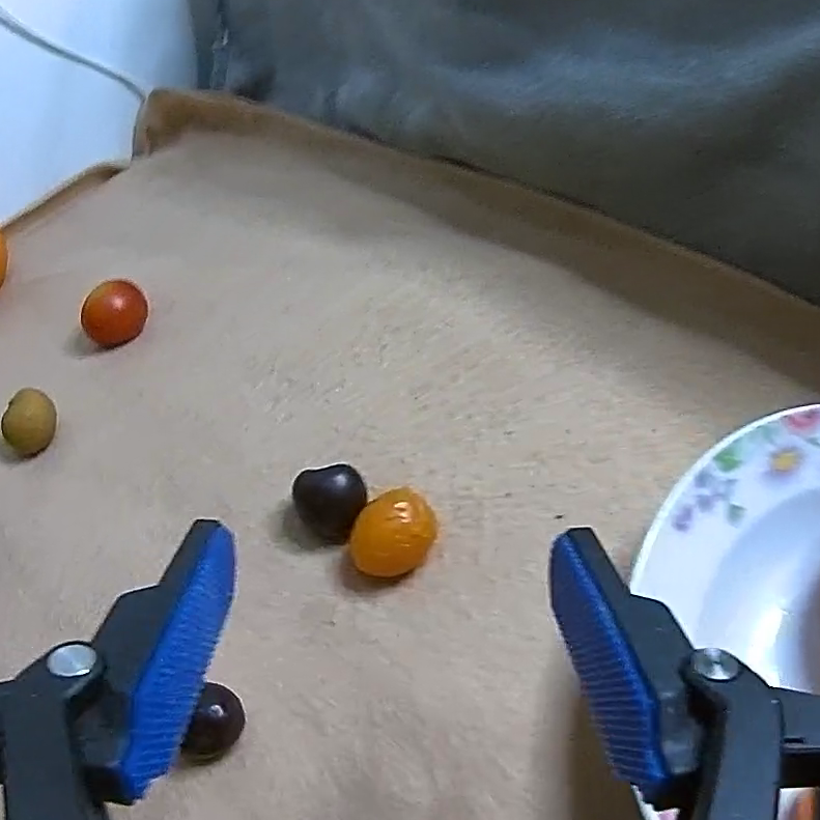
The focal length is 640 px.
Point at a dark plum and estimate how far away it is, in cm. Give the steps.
Pixel: (328, 501)
Opposite edges: (309, 532), (345, 463)
Size in pixels = √((345 - 309)² + (532 - 463)²) = 78 px
Real size ≈ 2.6 cm
Depth = focal length × real size / size in pixels = 640 × 2.6 / 78 = 21.3 cm
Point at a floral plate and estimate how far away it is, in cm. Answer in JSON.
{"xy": [743, 467], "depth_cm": 17.5}
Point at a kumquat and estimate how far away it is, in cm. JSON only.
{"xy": [392, 537], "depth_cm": 18.7}
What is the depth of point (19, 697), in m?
0.063
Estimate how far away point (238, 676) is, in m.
0.175
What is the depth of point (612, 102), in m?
0.227
